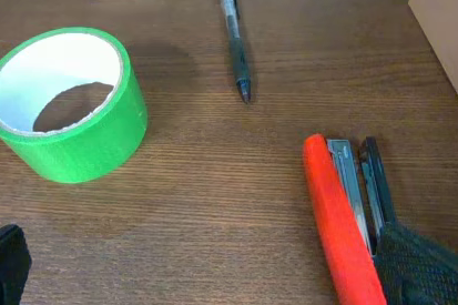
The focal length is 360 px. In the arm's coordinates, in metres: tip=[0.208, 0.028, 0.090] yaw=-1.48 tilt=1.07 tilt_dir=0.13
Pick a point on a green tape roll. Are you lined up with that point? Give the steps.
Green tape roll: pixel (71, 58)
Going straight down, the gripper lands at: (222, 303)
Offset right in the image ≈ -0.098 m
Offset up in the image ≈ 0.147 m
Image right, in the arm's axes = (cos(yaw), sin(yaw)) = (cos(-1.48), sin(-1.48)) = (0.091, -0.996)
Image up, in the arm's axes = (-sin(yaw), cos(yaw)) = (0.996, 0.091)
Move = offset right * image right + offset up * image up = -0.098 * (0.091, -0.996) + 0.147 * (0.996, 0.091) = (0.137, 0.111) m
Goal = tip + move = (0.208, 0.028) + (0.137, 0.111) = (0.345, 0.139) m
Length of the move = sqrt(0.137^2 + 0.111^2) = 0.176 m
Lined up (within 0.02 m)? 0.176 >= 0.02, so no
